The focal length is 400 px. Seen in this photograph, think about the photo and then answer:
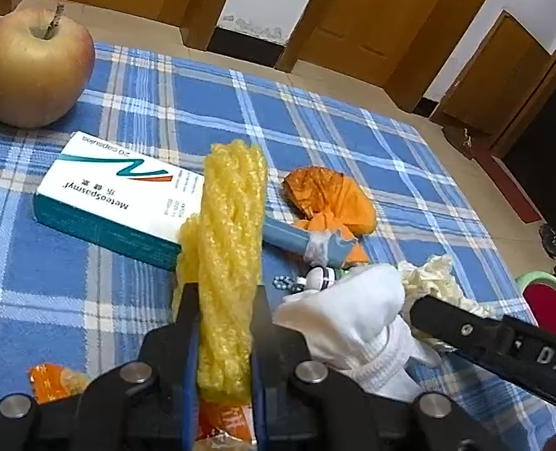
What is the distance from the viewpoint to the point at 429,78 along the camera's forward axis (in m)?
2.12

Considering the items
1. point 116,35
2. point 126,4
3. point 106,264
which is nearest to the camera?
point 106,264

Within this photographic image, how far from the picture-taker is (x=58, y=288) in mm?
143

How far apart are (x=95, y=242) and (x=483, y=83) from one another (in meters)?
2.70

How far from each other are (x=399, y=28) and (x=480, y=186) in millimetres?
1022

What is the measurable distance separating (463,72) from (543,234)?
3.691 feet

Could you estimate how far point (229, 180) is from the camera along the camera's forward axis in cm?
12.0

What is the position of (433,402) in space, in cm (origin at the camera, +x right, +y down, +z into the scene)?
(3.1, 3.5, 6.9)

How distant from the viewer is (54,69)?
0.534ft

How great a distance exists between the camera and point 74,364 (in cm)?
12.7

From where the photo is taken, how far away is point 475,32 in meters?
1.95

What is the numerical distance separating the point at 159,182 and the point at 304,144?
152mm

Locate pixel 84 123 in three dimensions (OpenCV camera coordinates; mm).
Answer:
(-114, -60, 211)

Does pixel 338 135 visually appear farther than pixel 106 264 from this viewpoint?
Yes

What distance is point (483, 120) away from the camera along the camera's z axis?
2.53 meters

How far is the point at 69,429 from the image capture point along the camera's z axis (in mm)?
61

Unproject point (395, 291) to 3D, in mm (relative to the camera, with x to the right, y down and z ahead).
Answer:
(48, 27, 156)

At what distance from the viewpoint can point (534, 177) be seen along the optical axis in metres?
2.48

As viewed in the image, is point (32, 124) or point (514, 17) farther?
point (514, 17)

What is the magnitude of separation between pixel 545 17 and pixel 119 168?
113.59 inches

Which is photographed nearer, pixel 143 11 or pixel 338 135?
pixel 338 135

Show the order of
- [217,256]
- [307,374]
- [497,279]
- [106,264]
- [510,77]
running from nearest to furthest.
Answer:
[307,374], [217,256], [106,264], [497,279], [510,77]

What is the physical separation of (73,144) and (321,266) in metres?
0.14
